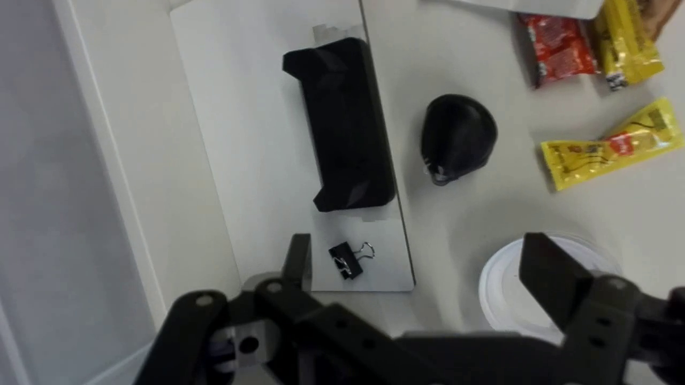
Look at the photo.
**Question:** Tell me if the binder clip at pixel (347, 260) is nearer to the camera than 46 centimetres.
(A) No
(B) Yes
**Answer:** B

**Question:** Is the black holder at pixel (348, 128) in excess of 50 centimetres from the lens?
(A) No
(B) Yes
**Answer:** A

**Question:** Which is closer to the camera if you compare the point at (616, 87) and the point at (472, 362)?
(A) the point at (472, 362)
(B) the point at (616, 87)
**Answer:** A

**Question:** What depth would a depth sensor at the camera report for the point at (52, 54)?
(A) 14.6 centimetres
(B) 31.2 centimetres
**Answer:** B

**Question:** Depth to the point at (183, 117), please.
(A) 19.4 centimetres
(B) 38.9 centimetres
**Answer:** B

